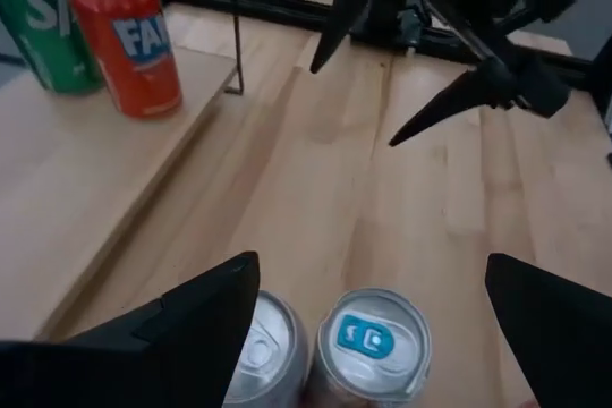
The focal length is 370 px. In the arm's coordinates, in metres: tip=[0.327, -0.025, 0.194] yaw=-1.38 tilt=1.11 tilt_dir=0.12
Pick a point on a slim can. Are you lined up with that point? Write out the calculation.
Slim can: at (372, 356)
Going straight down, the gripper lands at: (345, 360)
Offset right in the image: about 0.012 m
Offset up in the image: about 0.002 m
Image right, in the arm's axes = (cos(yaw), sin(yaw)) = (cos(-1.38), sin(-1.38)) = (0.190, -0.982)
Image up, in the arm's axes = (-sin(yaw), cos(yaw)) = (0.982, 0.190)
Move = offset right * image right + offset up * image up = 0.012 * (0.190, -0.982) + 0.002 * (0.982, 0.190) = (0.004, -0.011) m
Target = tip + move = (0.327, -0.025) + (0.004, -0.011) = (0.331, -0.036) m
Distance to move = sqrt(0.004^2 + (-0.011)^2) = 0.012 m
Lined up (within 0.02 m)? 0.012 < 0.02, so yes
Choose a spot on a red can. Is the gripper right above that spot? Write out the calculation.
Red can: at (122, 26)
Going straight down, the gripper lands at: (345, 360)
Offset right in the image: about -0.183 m
Offset up in the image: about 0.241 m
Image right, in the arm's axes = (cos(yaw), sin(yaw)) = (cos(-1.38), sin(-1.38)) = (0.190, -0.982)
Image up, in the arm's axes = (-sin(yaw), cos(yaw)) = (0.982, 0.190)
Move = offset right * image right + offset up * image up = -0.183 * (0.190, -0.982) + 0.241 * (0.982, 0.190) = (0.202, 0.225) m
Target = tip + move = (0.327, -0.025) + (0.202, 0.225) = (0.529, 0.200) m
Distance to move = sqrt(0.202^2 + 0.225^2) = 0.302 m
Lined up (within 0.02 m)? 0.302 >= 0.02, so no
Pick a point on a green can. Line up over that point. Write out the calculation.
Green can: at (40, 20)
Going straight down, the gripper lands at: (345, 360)
Offset right in the image: about -0.264 m
Offset up in the image: about 0.265 m
Image right, in the arm's axes = (cos(yaw), sin(yaw)) = (cos(-1.38), sin(-1.38)) = (0.190, -0.982)
Image up, in the arm's axes = (-sin(yaw), cos(yaw)) = (0.982, 0.190)
Move = offset right * image right + offset up * image up = -0.264 * (0.190, -0.982) + 0.265 * (0.982, 0.190) = (0.210, 0.310) m
Target = tip + move = (0.327, -0.025) + (0.210, 0.310) = (0.537, 0.285) m
Distance to move = sqrt(0.210^2 + 0.310^2) = 0.374 m
Lined up to begin with (within 0.02 m)? 0.374 >= 0.02, so no
